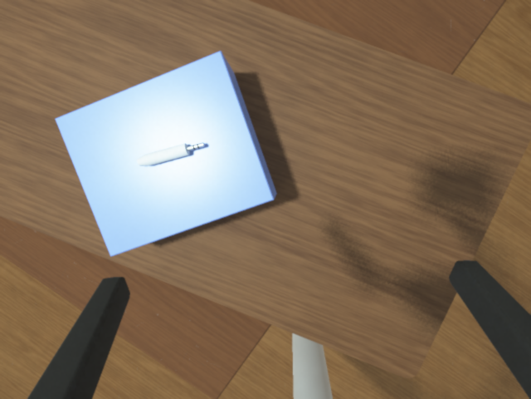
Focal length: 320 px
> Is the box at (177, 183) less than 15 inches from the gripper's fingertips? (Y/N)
Y.
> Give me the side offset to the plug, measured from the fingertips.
3.0 inches to the left.
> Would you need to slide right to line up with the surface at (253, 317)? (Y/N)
N.
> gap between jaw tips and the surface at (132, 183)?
7.8 inches.
